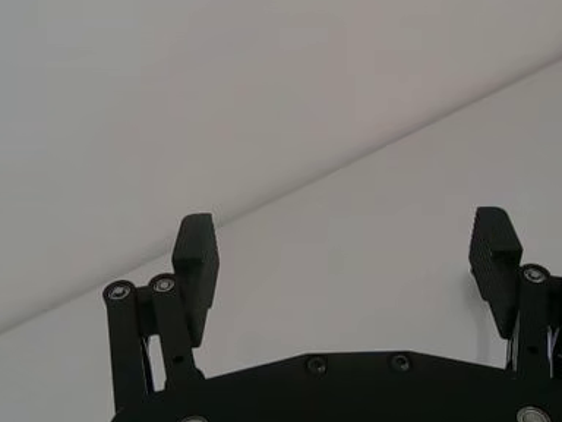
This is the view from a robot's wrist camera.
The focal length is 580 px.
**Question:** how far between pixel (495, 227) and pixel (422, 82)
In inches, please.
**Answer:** 17.8 inches

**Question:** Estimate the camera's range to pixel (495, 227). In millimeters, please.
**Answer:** 167 millimeters

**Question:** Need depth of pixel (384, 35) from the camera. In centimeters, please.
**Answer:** 53.6 centimeters

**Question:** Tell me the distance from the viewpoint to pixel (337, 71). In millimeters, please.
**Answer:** 539 millimeters

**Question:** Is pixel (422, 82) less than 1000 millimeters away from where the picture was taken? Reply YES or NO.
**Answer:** YES

